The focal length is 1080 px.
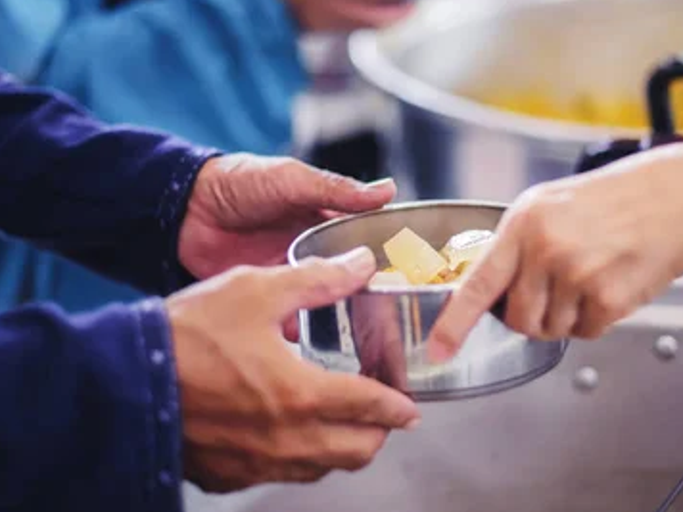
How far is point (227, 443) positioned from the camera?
0.56m

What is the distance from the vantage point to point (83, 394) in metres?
0.53

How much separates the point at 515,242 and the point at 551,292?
36 millimetres

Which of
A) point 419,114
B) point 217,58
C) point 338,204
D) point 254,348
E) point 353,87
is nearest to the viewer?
point 254,348

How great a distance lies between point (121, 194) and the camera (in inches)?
32.8

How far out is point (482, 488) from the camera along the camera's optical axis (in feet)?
2.99

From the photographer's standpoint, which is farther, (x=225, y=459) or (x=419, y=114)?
(x=419, y=114)

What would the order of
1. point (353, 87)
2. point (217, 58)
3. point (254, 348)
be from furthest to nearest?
point (353, 87) → point (217, 58) → point (254, 348)

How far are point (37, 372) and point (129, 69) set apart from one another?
814 mm

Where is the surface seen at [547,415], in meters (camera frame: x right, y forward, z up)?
(0.17, 0.90, -0.13)

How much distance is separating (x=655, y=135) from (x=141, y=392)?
491 mm

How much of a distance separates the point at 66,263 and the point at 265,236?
49cm

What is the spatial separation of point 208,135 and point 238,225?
58 centimetres

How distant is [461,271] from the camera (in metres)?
0.63

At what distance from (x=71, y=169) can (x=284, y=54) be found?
64 cm

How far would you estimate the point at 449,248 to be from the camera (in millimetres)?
653

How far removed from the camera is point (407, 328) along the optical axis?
57 cm

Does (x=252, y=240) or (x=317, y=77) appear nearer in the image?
(x=252, y=240)

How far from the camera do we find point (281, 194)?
2.60ft

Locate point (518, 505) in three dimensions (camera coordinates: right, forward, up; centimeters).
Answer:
(15, 92, -21)

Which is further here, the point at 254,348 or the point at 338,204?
the point at 338,204

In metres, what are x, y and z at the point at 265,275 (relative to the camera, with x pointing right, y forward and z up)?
(-0.04, 0.56, -0.01)

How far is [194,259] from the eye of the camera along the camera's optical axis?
847mm
